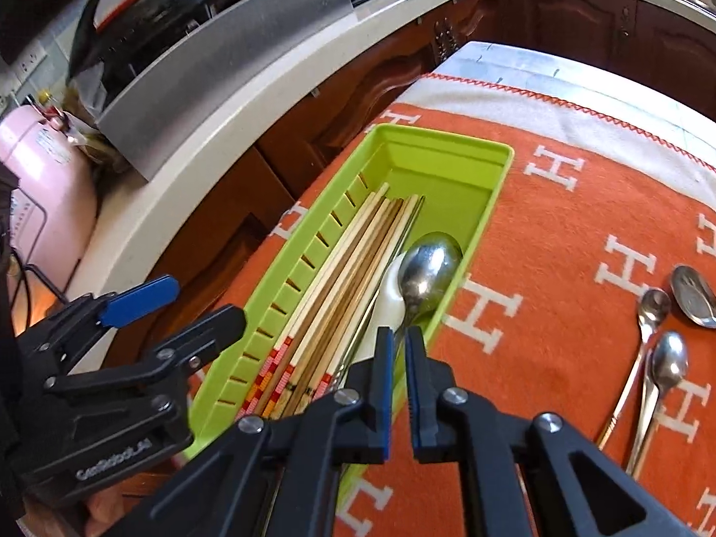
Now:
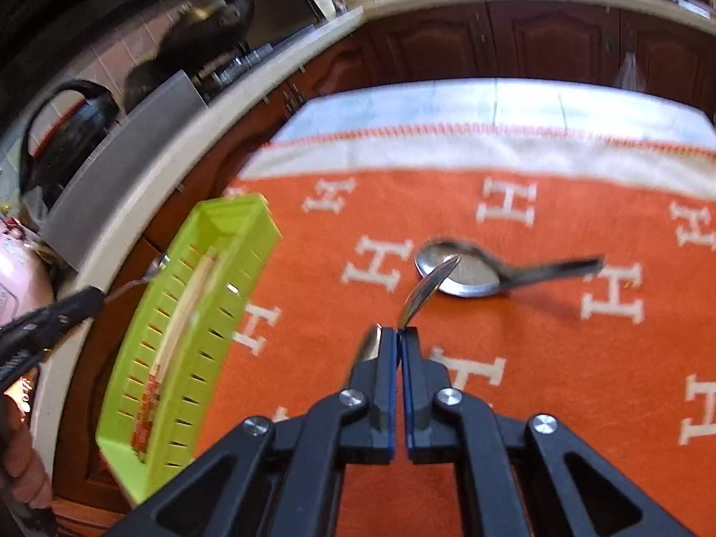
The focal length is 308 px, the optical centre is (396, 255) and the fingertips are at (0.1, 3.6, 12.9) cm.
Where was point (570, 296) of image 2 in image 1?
out of view
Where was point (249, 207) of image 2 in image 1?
[493, 154]
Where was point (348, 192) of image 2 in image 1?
[577, 171]
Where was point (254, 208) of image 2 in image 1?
[508, 160]
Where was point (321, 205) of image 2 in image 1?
[548, 175]
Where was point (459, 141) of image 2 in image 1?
[670, 157]
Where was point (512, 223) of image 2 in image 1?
out of view
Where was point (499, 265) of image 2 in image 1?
out of view
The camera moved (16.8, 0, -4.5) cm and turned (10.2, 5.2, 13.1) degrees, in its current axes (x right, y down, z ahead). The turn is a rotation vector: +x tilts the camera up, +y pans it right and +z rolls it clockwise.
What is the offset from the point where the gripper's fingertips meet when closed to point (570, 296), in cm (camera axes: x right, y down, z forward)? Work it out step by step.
In image 1: out of view, so can't triangulate
Estimated depth ≈ 17.4 cm
Right of the camera ≈ 11.1 cm
Down from the camera ≈ 2.6 cm
Offset = (right, down, depth) − fingertips = (11.1, 2.6, 17.4) − (0.1, 3.6, 12.9) = (11.0, -1.0, 4.5) cm
Between the fingers? no
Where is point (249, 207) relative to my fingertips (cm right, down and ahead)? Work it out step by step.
In image 1: (493, 154)
Lens distortion: too large to triangulate
Estimated depth ≈ 27.5 cm
Right of the camera ≈ -14.4 cm
Down from the camera ≈ -4.7 cm
Offset = (right, down, depth) − fingertips = (-14.4, -4.7, 27.5) − (0.1, 3.6, 12.9) = (-14.5, -8.3, 14.6) cm
Between the fingers? no
